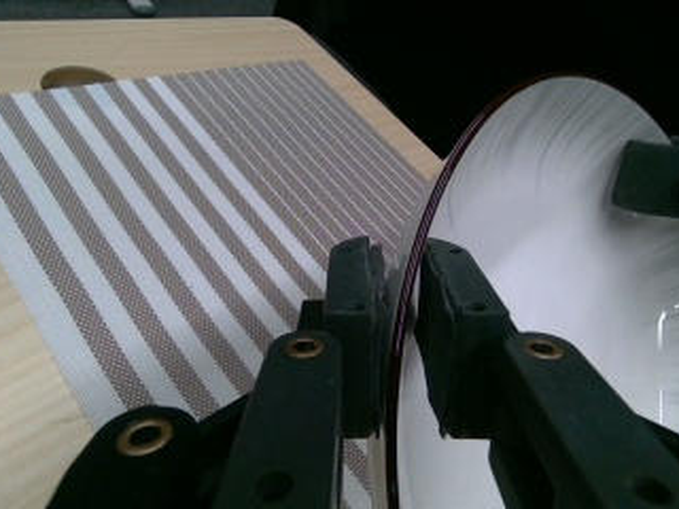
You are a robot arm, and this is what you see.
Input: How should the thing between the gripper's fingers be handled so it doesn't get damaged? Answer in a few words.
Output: Grip firmly, set down gently.
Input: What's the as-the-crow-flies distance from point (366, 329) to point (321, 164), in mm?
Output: 300
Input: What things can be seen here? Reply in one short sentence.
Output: A black gripper holds a white plate with a dark rim near a striped placemat on a light wooden table.
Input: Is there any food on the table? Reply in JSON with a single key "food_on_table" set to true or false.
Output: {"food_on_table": false}
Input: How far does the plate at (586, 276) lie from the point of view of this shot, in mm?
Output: 179
